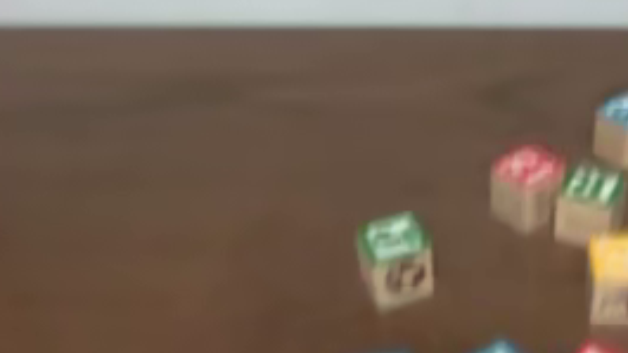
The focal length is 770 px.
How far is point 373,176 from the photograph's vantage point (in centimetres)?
47.0

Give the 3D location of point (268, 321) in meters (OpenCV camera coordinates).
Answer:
(-0.020, 0.071, 0.391)

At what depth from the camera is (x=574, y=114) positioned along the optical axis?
19.20 inches

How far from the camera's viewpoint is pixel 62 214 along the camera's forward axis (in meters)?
0.487

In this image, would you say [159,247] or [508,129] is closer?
[159,247]

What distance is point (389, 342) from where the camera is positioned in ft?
1.206

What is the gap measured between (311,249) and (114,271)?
0.104m

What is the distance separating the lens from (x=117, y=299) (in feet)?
1.386

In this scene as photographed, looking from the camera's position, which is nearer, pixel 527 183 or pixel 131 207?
pixel 527 183

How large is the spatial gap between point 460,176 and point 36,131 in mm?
292

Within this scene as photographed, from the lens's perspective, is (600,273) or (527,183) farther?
(527,183)

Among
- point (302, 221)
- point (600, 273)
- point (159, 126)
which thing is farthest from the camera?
point (159, 126)

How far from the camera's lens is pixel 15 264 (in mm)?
458

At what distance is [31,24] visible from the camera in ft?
2.309

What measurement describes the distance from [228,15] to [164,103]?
0.389 ft

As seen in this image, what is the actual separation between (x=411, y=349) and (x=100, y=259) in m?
0.185

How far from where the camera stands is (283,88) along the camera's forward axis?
566 mm

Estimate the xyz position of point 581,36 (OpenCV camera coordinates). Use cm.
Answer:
(20.6, -10.9, 56.9)

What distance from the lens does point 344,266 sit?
0.412m

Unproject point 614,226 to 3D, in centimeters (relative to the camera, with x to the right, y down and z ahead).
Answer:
(15.9, 2.7, 38.8)

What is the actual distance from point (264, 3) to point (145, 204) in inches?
8.99

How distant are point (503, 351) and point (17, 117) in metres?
0.404

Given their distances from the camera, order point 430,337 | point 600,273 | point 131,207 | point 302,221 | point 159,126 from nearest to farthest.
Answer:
point 600,273 → point 430,337 → point 302,221 → point 131,207 → point 159,126
